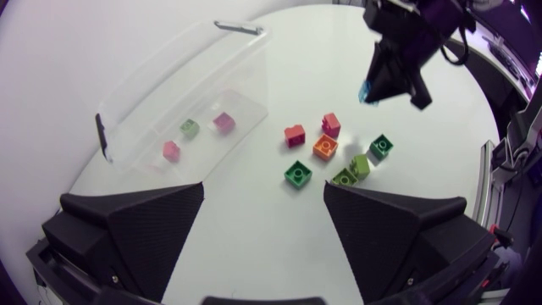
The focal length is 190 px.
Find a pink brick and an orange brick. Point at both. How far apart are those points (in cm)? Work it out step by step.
Pink brick: pixel (172, 151), depth ≈ 22.4 cm
Orange brick: pixel (324, 148), depth ≈ 30.2 cm
Offset in the image plane ≈ 21.6 cm
Depth offset = 30.2 − 22.4 = 7.8 cm
Distance = √(offset in the image plane² + depth offset²) = √(21.6² + 7.8²) = 23.0 cm
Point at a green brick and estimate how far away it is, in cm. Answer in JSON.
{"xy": [298, 174], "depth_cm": 30.2}
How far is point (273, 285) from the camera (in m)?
0.220
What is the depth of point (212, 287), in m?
0.226
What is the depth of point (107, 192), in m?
0.355
